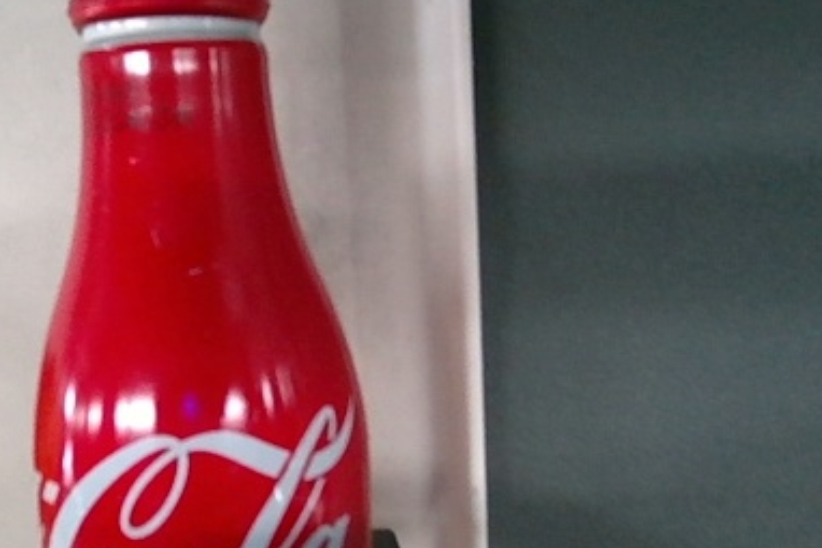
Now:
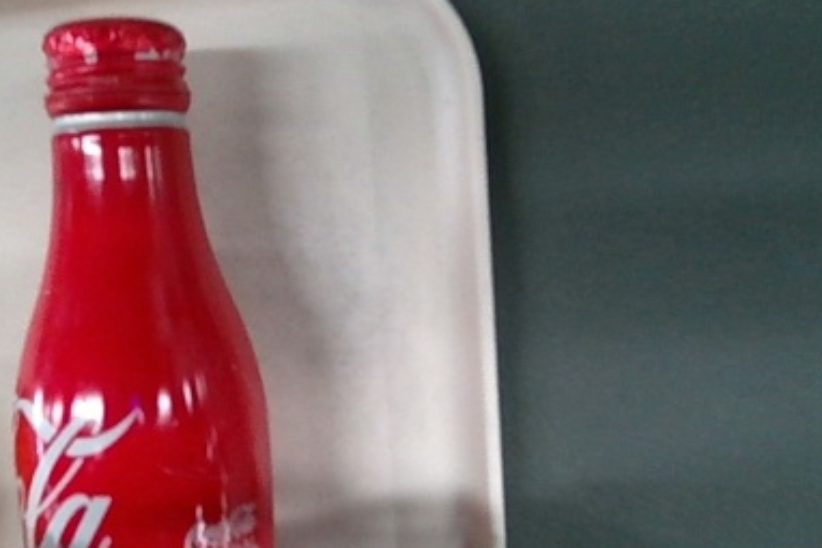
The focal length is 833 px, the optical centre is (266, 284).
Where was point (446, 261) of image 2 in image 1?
[425, 181]
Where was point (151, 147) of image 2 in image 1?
moved
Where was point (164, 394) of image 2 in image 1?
moved
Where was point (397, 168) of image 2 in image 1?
[370, 75]
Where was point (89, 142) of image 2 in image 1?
moved
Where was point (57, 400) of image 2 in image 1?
moved
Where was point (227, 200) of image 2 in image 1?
hidden
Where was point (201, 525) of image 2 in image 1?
moved
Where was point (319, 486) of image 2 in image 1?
hidden
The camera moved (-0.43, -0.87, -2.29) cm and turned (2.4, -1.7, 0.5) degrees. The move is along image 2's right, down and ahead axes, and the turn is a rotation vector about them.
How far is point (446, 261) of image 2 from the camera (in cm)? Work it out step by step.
In image 1: (425, 181)
Lens distortion: small
Without the rotation = (425, 181) rotated by (-2.4, 1.7, -0.5) degrees = (449, 214)
Parallax in y = 214 − 261 = -47 px
Pixels from centre = 214 − 284 = -70 px
Depth = (focal length × move down − pixels from centre × move ahead) ÷ parallax = (833 × (-0.87) − (-70) × (-2.29)) ÷ (-47) = (-724.71 − 160.3) ÷ (-47) = -885.01 ÷ (-47) = 18.8 cm
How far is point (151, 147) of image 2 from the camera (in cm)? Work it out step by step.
In image 1: it moved, so can't triangulate
Estimated depth ≈ 15.2 cm
